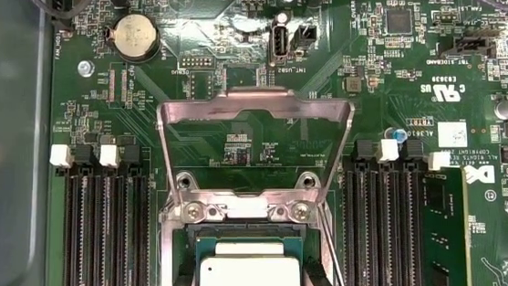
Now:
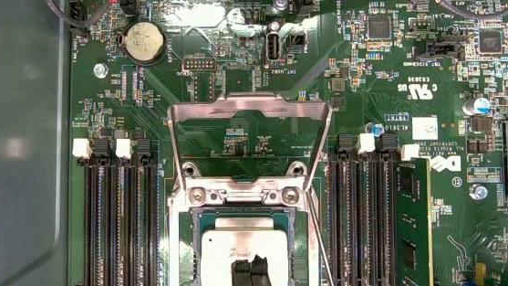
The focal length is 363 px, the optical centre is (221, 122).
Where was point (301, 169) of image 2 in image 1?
[312, 180]
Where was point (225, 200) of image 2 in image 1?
[226, 216]
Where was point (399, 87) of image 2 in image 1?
[423, 87]
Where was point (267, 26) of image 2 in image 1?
[273, 19]
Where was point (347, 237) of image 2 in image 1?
[365, 258]
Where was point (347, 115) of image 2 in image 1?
[363, 119]
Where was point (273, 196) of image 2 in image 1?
[280, 212]
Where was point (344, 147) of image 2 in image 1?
[363, 155]
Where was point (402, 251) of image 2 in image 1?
[431, 277]
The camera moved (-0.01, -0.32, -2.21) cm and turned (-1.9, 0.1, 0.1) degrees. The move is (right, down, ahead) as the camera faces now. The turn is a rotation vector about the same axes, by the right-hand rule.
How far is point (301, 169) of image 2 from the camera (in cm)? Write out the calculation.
Match in image 1: (312, 180)
Lens distortion: small
With the camera's turn undone = (312, 180) rotated by (1.9, -0.1, -0.1) degrees = (311, 168)
Disparity in x = 311 − 301 = 10 px
Pixels from centre = 311 − 221 = 90 px
Depth = (focal length × move right − pixels from centre × move ahead) ÷ disparity = (363 × (-0.01) − 90 × (-2.21)) ÷ 10 = (-3.63 − (-198.9)) ÷ 10 = 195.27 ÷ 10 = 19.5 cm
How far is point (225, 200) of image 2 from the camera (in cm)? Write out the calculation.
Match in image 1: (226, 216)
Lens distortion: small
With the camera's turn undone = (226, 216) rotated by (1.9, -0.1, -0.1) degrees = (225, 203)
Disparity in y = 203 − 200 = 3 px, too small to triangulate
Estimated depth ≈ 18.0 cm
